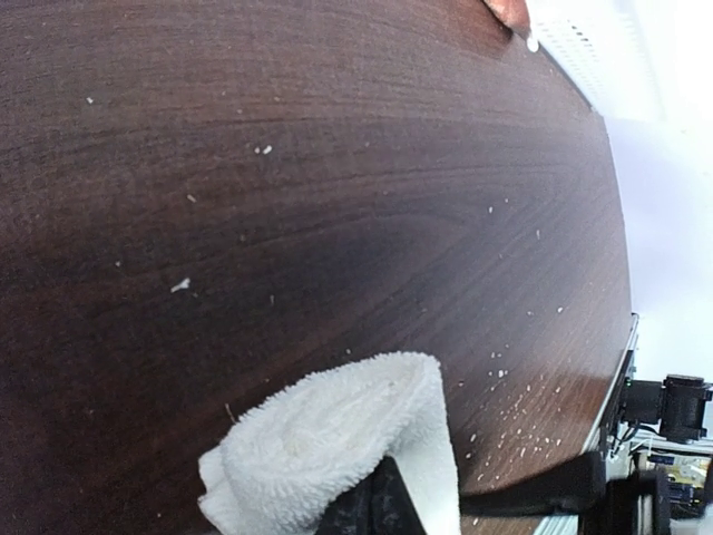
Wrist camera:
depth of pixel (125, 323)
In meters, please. 0.080
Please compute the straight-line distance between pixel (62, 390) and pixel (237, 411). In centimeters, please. 4.9
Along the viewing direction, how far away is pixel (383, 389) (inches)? 3.9
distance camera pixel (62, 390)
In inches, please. 2.7
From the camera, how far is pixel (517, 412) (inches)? 8.4
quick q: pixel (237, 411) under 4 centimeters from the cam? No.
